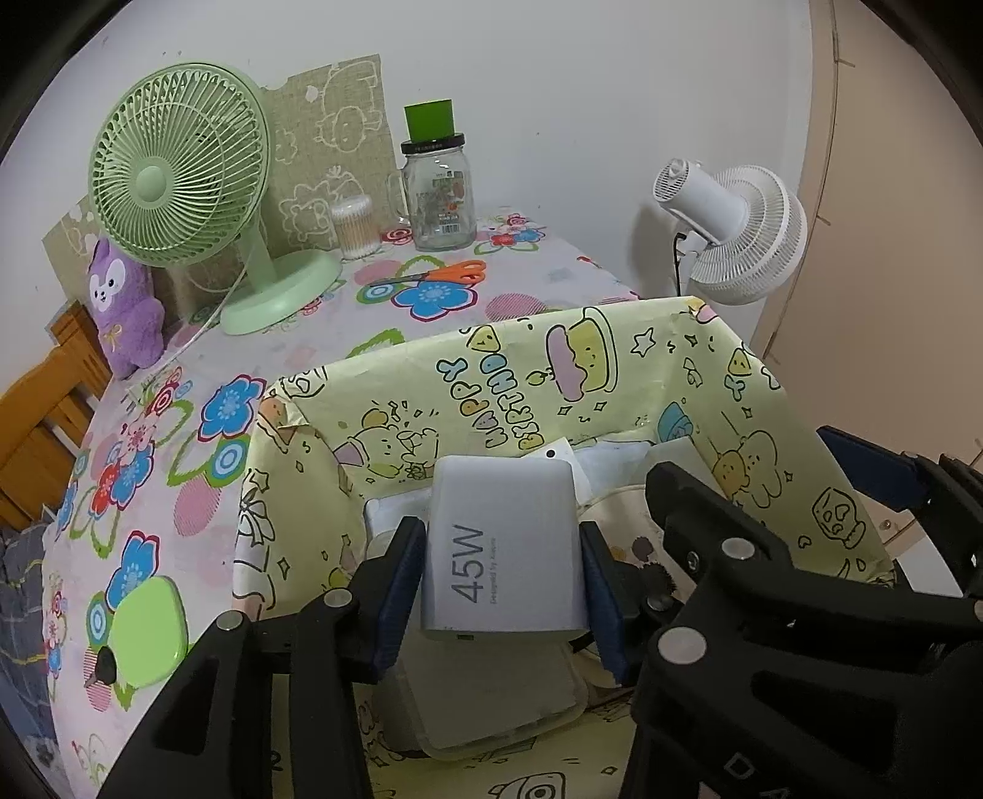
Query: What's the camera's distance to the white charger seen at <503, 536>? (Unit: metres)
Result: 0.102
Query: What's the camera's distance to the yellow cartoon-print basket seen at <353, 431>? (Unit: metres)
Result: 0.151
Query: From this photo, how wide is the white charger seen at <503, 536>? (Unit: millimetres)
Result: 43
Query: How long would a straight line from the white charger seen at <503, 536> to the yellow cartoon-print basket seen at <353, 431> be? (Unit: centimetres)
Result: 8.4
